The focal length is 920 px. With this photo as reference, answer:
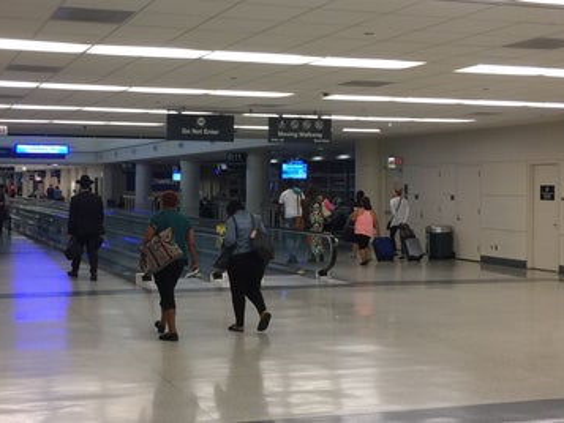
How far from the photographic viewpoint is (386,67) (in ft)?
36.3

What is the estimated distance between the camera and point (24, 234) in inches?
1143

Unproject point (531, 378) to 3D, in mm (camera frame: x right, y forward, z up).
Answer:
(2020, 7625, -1353)

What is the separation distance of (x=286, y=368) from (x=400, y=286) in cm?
725

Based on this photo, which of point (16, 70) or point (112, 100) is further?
point (112, 100)

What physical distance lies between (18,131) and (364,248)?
1014cm

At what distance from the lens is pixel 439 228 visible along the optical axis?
70.6 ft

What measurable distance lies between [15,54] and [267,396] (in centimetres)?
520

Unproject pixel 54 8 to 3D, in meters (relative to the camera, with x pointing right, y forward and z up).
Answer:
(-1.88, 7.50, 1.68)

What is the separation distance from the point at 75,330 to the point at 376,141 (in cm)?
1649

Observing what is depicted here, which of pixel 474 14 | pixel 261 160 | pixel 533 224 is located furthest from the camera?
pixel 261 160

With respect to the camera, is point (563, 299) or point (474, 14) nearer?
point (474, 14)

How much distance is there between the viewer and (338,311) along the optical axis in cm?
1156

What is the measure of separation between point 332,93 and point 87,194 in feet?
13.5

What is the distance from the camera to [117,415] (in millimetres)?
6073

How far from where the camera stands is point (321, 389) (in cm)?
704

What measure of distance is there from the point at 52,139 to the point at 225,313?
26443 millimetres

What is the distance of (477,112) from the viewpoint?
56.6ft

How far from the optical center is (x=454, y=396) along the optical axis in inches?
270

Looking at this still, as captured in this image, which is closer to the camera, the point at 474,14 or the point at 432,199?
the point at 474,14

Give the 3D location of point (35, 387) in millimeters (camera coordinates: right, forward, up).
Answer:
(-1855, 6828, -1328)

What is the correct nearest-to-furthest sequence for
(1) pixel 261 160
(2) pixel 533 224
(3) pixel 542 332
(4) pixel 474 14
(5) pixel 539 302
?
1. (4) pixel 474 14
2. (3) pixel 542 332
3. (5) pixel 539 302
4. (2) pixel 533 224
5. (1) pixel 261 160

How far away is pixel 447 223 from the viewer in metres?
22.0
